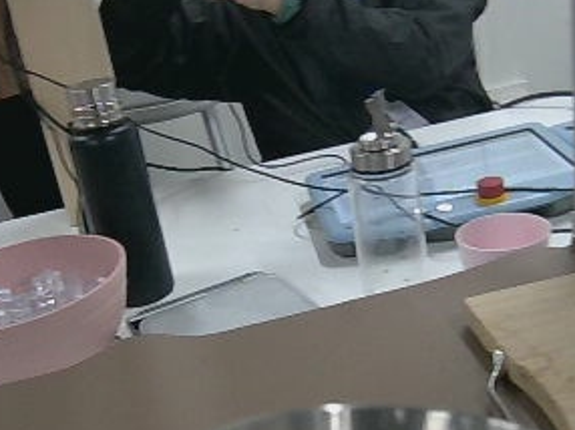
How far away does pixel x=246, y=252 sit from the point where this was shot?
41.4 inches.
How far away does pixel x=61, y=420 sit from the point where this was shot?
22.6 inches.
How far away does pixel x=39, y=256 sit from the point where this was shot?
35.8 inches.
